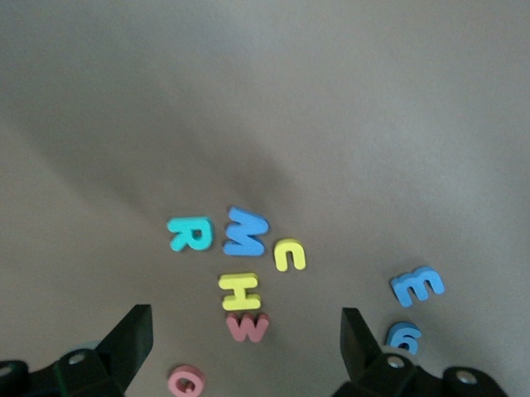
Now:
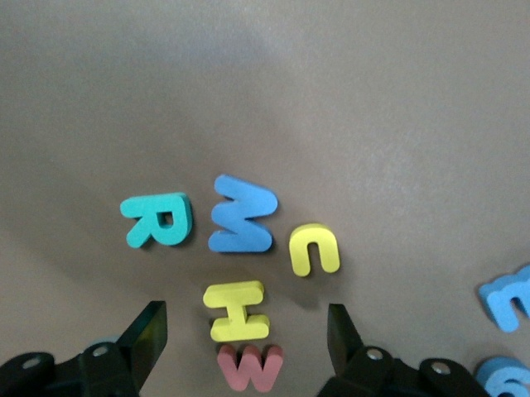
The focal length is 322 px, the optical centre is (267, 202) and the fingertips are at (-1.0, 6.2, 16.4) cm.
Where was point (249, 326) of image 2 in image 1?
[248, 301]
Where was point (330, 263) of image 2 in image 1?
[300, 264]
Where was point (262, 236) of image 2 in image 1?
[257, 246]
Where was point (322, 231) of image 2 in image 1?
[295, 245]
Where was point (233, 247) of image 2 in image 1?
[239, 253]
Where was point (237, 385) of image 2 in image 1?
[238, 337]
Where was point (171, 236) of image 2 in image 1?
[200, 244]
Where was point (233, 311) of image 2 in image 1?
[238, 291]
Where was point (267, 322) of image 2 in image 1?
[259, 299]
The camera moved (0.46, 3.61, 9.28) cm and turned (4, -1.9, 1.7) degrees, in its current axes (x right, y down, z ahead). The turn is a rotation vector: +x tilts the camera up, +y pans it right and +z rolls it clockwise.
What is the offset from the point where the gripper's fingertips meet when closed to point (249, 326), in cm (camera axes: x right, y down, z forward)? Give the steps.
Match in image 1: (248, 301)
Lens distortion: small, but there's too little parallax to triangulate reliably
Depth by eye ≈ 16.7 cm
Right of the camera = (x − centre x) × depth ÷ focal length = (249 − 267) × 16.7 ÷ 322 = -0.9 cm
Down from the camera = (y − centre y) × depth ÷ focal length = (326 − 202) × 16.7 ÷ 322 = 6.4 cm
Offset = (right, down, depth) − fingertips = (-0.9, 6.4, 16.7) − (-1.0, 6.2, 16.4) = (0.1, 0.2, 0.3) cm
Between the fingers? yes
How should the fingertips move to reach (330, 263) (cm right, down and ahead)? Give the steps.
Match in image 1: (300, 264)
Lens distortion: small
Without the rotation = (300, 264) rotated by (-4, 1.9, -1.7) degrees = (314, 287)
Parallax in y = 287 − 263 = 24 px
Pixels from centre = 287 − 202 = 85 px
Depth = (focal length × move down − pixels from centre × move ahead) ÷ parallax = (322 × 3.61 − 85 × 9.28) ÷ 24 = (1162.42 − 788.8) ÷ 24 = 373.62 ÷ 24 = 15.6 cm
Right of the camera = (x − centre x) × depth ÷ focal length = (330 − 267) × 15.6 ÷ 322 = 3.1 cm
Down from the camera = (y − centre y) × depth ÷ focal length = (263 − 202) × 15.6 ÷ 322 = 3.0 cm
Offset = (right, down, depth) − fingertips = (3.1, 3.0, 15.6) − (-1.0, 6.2, 16.4) = (4.1, -3.2, -0.8) cm
Between the fingers? no
